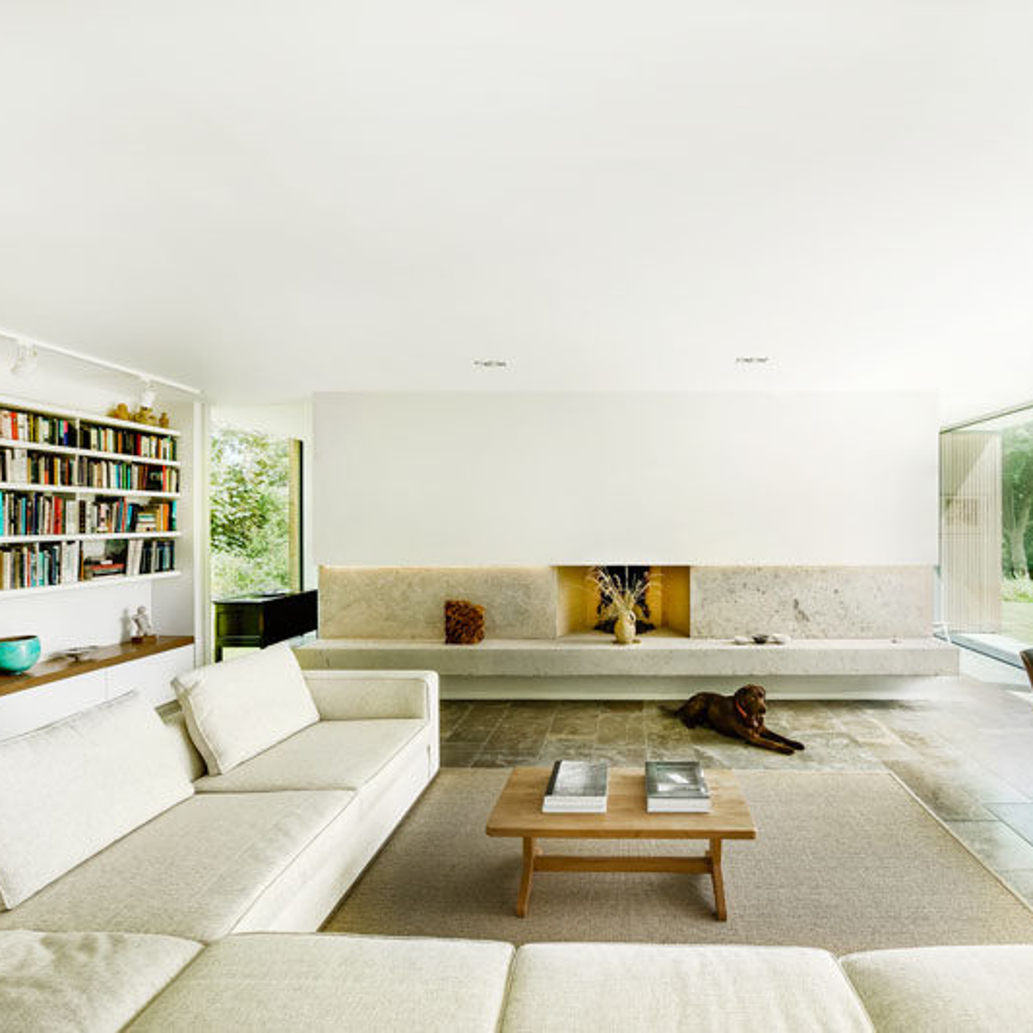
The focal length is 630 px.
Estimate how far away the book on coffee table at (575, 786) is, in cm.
257.0
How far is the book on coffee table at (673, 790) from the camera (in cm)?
251.9
